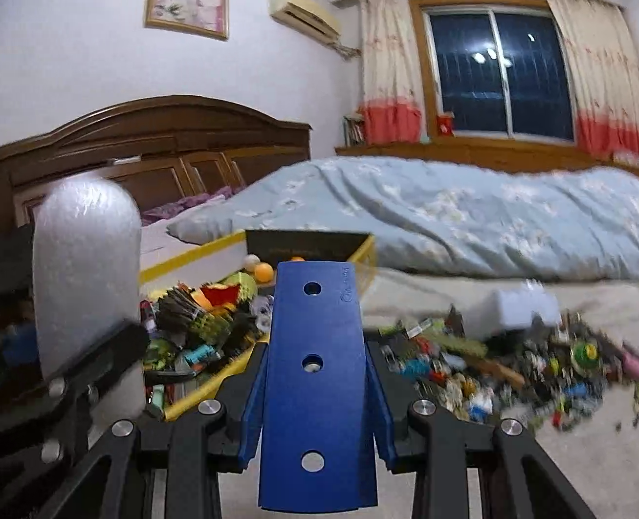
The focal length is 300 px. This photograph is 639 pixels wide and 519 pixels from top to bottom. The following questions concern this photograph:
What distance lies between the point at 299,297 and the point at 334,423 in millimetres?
54

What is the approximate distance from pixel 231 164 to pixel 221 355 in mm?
1346

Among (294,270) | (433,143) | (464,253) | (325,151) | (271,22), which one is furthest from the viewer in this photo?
(325,151)

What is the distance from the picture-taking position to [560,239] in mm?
478

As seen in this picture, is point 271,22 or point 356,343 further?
point 271,22

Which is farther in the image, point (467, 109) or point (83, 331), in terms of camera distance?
point (467, 109)

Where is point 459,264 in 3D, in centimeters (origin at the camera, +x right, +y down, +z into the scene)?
(27.4, 0.7, 54.2)

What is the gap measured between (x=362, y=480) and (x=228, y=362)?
7.57 inches

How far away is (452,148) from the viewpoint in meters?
2.11

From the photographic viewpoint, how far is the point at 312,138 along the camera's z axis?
224.3 centimetres

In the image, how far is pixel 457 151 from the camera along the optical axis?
209.5 centimetres

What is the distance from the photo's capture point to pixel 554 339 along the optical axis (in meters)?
0.28

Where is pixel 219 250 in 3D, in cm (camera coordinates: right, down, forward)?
(-21.6, -2.0, 62.4)

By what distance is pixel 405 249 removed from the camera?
1.961ft

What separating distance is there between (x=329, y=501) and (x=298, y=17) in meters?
2.53

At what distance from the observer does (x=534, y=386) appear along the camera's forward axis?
229 millimetres

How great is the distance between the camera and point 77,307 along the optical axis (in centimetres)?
8.0
